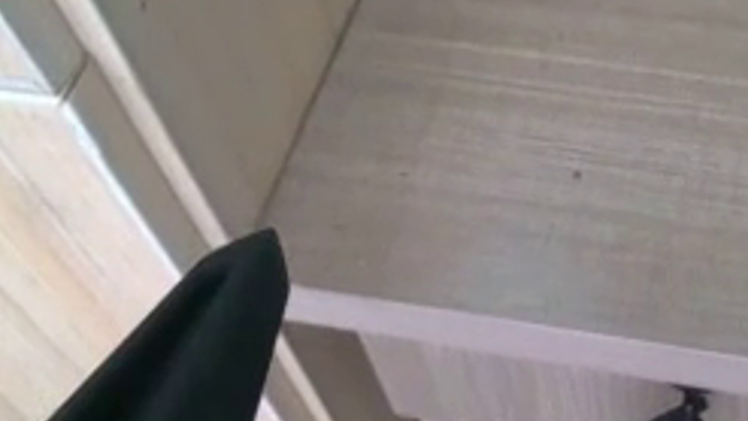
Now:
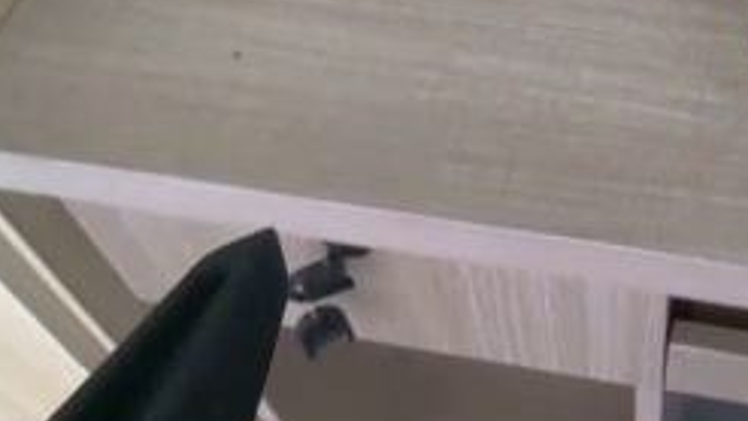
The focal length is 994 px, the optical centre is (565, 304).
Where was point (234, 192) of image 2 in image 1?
[601, 339]
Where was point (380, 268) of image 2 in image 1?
[722, 407]
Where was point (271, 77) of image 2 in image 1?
[621, 201]
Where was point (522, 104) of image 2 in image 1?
out of view
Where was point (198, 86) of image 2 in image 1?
[541, 212]
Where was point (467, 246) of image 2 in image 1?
out of view
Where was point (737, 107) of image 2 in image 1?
out of view
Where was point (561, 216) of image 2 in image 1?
out of view
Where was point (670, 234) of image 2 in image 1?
out of view
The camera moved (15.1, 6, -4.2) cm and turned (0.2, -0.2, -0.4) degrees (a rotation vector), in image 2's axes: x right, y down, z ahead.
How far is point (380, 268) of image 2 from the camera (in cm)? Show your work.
Match in image 1: (722, 407)
Lens distortion: small
Corrected for the turn = (722, 407) rotated by (-0.2, 0.2, 0.4) degrees = (725, 412)
Disparity in x = 725 - 380 = 345 px
Pixels from centre = 725 - 565 = 160 px
Depth = (focal length · move right - pixels from centre · move ahead) / disparity = (994 · 15.1 - 160 · (-4.2)) / 345 = (15009.4 - (-672)) / 345 = 15681.4 / 345 = 45.5 cm
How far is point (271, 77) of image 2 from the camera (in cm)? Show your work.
Match in image 1: (621, 201)
Lens distortion: small
Corrected for the turn = (621, 201) rotated by (-0.2, 0.2, 0.4) degrees = (625, 205)
Disparity in x = 625 - 271 = 354 px
Pixels from centre = 625 - 565 = 60 px
Depth = (focal length · move right - pixels from centre · move ahead) / disparity = (994 · 15.1 - 60 · (-4.2)) / 354 = (15009.4 - (-252)) / 354 = 15261.4 / 354 = 43.1 cm
